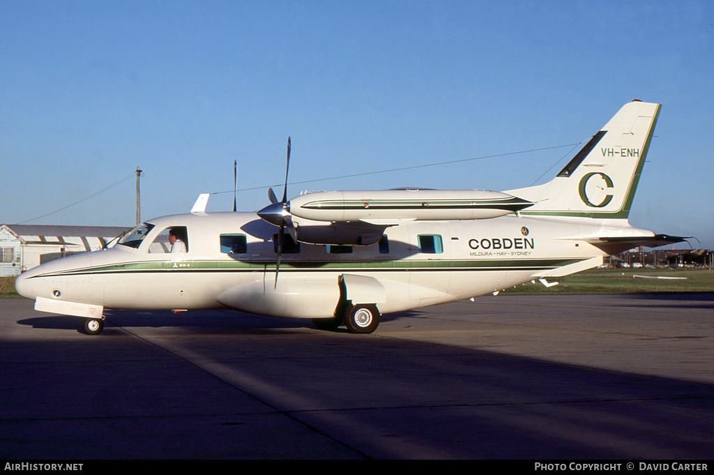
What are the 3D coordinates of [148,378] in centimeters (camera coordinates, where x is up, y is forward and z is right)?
(-211, 1004, -312)

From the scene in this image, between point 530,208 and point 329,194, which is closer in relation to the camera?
point 329,194

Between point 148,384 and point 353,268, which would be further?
point 353,268

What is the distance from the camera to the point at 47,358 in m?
12.4

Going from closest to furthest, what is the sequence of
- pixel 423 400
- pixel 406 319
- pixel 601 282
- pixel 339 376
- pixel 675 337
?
pixel 423 400 < pixel 339 376 < pixel 675 337 < pixel 406 319 < pixel 601 282

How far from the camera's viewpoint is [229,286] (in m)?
16.9

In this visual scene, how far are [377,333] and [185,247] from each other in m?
5.38

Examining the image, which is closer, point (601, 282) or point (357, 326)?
point (357, 326)

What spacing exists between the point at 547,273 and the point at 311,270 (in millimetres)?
6656

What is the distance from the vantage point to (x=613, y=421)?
23.4ft

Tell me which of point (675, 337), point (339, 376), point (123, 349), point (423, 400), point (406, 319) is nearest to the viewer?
point (423, 400)

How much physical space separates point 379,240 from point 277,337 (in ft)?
11.6

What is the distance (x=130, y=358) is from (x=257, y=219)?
6.19 meters

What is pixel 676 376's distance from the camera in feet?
33.9

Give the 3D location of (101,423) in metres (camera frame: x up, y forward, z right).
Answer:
(-1.95, 7.03, -2.67)

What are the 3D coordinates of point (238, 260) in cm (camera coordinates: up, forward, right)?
(-58, 1697, -299)

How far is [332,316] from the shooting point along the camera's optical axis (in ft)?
56.8

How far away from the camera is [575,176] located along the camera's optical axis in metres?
19.6

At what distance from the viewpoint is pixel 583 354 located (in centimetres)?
1311

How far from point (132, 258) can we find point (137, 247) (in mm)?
337

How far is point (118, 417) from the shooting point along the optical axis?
24.1 feet

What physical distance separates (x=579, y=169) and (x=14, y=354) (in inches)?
600

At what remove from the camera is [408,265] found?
58.9 feet
